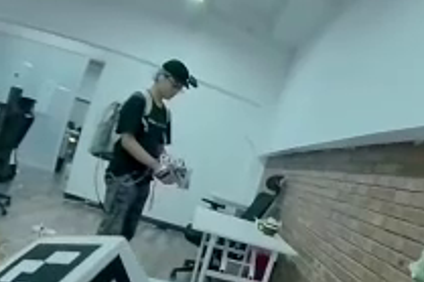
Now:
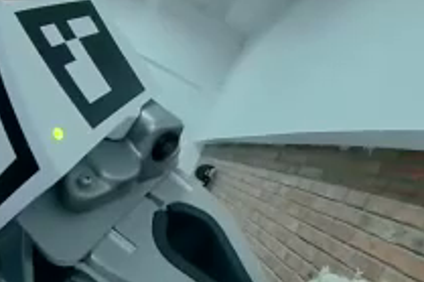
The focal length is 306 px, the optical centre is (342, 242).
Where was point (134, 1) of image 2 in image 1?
[183, 31]
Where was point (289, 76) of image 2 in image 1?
[351, 82]
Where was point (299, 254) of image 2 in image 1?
[387, 245]
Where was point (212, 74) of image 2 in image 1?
[268, 90]
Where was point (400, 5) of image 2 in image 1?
out of view
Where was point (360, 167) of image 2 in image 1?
out of view
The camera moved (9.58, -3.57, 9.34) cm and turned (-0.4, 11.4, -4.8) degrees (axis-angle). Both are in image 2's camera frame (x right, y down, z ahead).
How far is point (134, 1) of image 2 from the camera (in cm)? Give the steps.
Same point in image 1: (183, 31)
Lens distortion: too large to triangulate
Depth ≈ 284.0 cm
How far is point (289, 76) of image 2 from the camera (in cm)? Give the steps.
Same point in image 1: (351, 82)
Lens distortion: too large to triangulate
Depth ≈ 157.2 cm
